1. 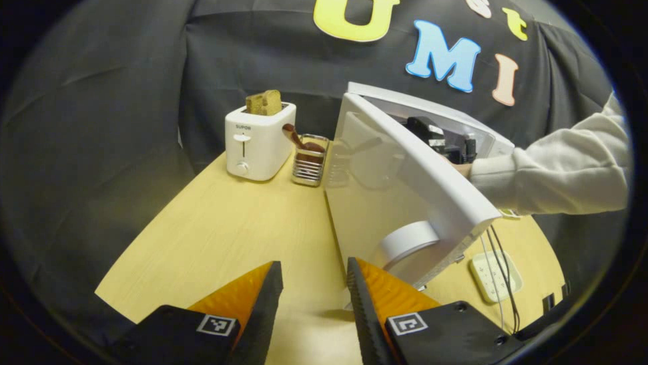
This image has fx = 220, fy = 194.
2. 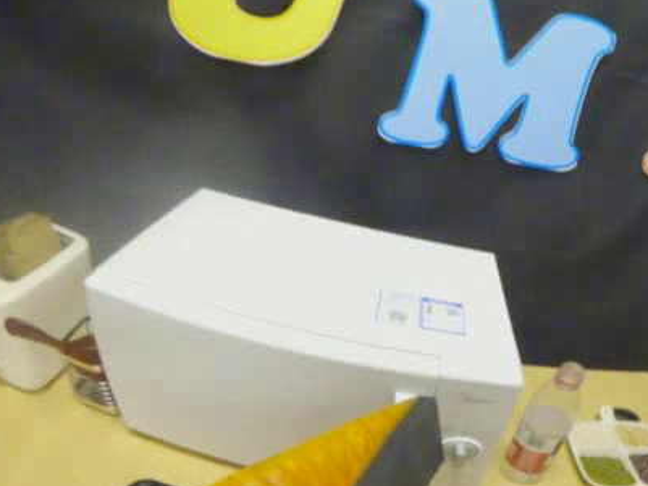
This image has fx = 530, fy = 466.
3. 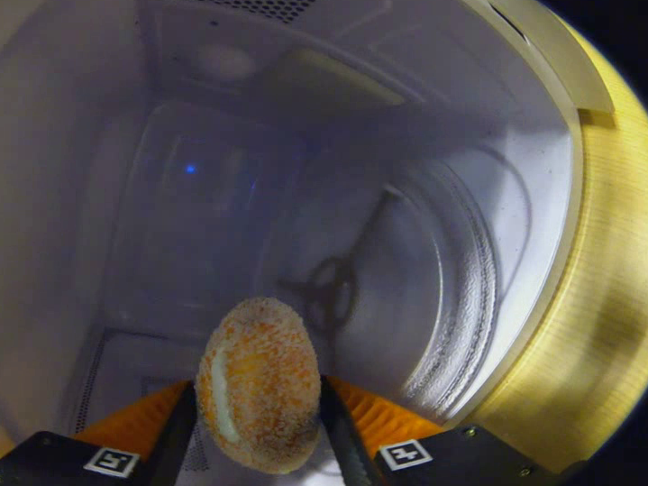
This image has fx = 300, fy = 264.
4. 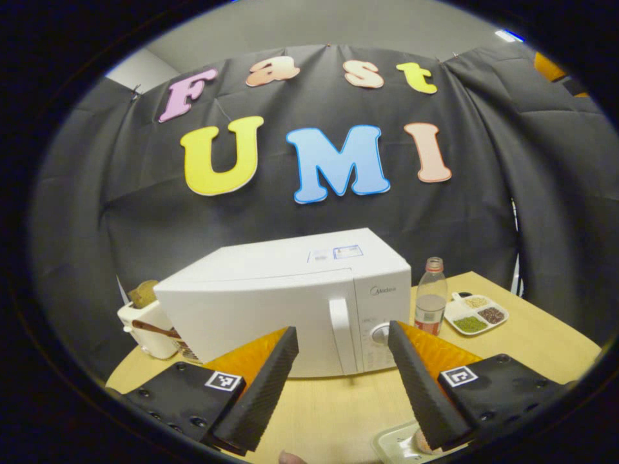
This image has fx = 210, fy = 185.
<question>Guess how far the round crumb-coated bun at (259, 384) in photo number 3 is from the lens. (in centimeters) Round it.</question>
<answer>9</answer>
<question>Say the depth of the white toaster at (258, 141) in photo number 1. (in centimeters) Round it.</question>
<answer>43</answer>
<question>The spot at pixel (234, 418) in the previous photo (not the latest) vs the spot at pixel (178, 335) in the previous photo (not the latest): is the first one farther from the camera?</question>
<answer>no</answer>
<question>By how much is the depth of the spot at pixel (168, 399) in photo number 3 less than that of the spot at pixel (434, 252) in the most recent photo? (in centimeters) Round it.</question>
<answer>65</answer>
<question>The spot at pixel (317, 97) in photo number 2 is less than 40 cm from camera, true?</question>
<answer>no</answer>
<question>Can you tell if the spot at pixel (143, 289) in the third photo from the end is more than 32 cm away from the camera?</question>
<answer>yes</answer>
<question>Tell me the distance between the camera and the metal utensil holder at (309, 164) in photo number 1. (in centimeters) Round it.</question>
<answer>50</answer>
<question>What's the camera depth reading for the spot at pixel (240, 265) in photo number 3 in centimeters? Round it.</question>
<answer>31</answer>
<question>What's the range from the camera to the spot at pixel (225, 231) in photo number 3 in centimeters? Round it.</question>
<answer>30</answer>
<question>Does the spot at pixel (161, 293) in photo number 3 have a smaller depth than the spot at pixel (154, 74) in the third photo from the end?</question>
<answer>yes</answer>
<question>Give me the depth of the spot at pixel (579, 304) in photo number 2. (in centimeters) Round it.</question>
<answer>95</answer>
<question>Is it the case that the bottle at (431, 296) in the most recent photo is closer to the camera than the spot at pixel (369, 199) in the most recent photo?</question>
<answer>yes</answer>
